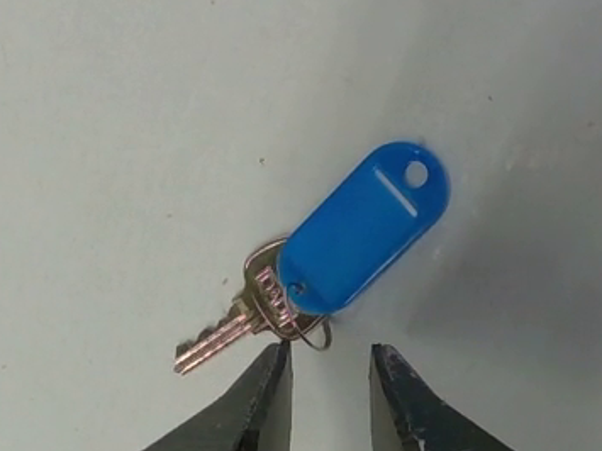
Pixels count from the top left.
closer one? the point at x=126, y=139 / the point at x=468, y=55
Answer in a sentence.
The point at x=468, y=55 sits closer.
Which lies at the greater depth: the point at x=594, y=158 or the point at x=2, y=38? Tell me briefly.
The point at x=2, y=38, by depth.
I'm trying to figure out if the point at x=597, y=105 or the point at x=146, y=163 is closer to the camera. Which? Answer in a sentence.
It looks like the point at x=597, y=105 is nearer.
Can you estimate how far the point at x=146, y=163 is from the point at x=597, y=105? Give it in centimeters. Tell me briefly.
roughly 11.6 centimeters
